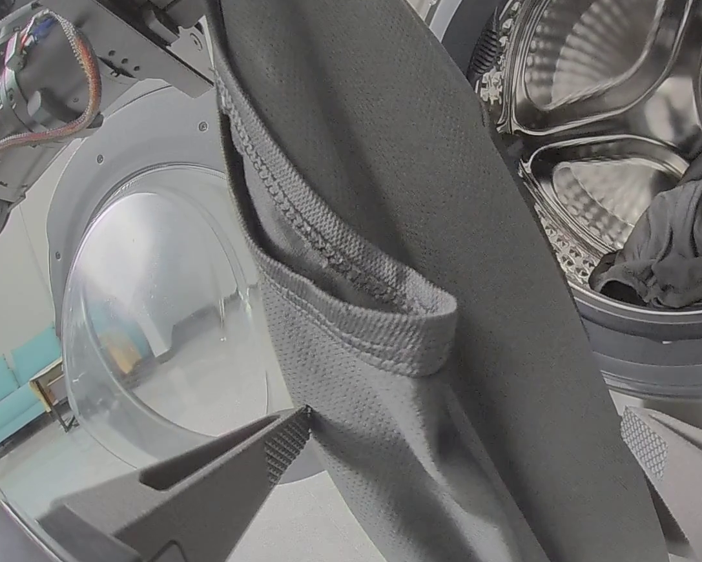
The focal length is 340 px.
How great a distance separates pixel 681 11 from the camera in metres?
0.169

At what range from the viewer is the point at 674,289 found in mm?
188

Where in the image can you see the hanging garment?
(417, 263)

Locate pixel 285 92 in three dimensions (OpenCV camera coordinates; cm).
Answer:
(-2.1, -5.3, 9.0)

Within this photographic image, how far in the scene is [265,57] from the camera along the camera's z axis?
0.289 feet

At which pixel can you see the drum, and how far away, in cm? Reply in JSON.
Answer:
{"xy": [611, 45], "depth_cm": 26.5}

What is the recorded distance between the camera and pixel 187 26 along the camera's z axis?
0.129m

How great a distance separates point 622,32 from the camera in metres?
0.245

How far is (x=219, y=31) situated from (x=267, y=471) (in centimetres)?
12.8

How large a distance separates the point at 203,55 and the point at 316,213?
0.439 feet

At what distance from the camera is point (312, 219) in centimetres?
8.7

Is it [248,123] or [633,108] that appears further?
[633,108]

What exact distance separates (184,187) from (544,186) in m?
0.491

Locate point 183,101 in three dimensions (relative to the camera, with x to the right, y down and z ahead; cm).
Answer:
(-16.9, -16.2, 29.4)

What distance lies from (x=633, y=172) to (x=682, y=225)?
20.6 centimetres

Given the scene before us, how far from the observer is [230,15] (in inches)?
3.44

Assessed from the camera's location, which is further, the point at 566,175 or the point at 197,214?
the point at 566,175

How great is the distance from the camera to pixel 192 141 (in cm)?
30.2

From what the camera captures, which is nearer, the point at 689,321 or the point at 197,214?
the point at 689,321
